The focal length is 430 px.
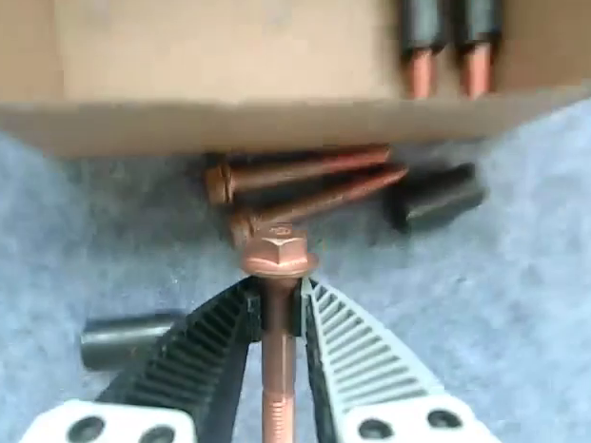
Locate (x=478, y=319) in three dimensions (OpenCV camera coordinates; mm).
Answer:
(76, 41, 179)

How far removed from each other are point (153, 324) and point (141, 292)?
0.056 feet

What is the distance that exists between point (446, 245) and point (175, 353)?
0.13 metres

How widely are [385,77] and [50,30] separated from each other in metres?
0.13

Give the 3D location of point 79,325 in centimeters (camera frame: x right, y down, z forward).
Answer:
(-8.1, 3.9, 16.0)

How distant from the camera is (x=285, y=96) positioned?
0.562 feet

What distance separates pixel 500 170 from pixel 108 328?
0.17 meters

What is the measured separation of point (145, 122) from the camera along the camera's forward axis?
0.381ft

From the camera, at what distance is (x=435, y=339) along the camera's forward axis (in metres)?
0.18

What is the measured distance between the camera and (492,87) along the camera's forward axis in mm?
173

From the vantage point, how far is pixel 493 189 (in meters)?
0.18

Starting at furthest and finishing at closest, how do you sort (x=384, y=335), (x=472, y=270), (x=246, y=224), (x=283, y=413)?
(x=472, y=270), (x=246, y=224), (x=283, y=413), (x=384, y=335)

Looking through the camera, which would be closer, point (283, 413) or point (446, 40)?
point (283, 413)

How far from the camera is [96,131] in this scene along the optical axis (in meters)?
0.12

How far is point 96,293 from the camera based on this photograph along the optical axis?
0.16m

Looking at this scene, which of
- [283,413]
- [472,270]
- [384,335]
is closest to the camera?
[384,335]

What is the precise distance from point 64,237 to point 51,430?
4.32 inches

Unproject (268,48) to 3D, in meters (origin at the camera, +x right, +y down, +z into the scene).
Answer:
(-0.011, -0.069, 0.171)

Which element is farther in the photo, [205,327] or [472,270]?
[472,270]

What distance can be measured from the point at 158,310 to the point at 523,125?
0.553ft

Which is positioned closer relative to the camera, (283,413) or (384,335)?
(384,335)

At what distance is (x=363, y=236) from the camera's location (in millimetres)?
175

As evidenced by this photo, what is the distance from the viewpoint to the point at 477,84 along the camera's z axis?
0.17 m
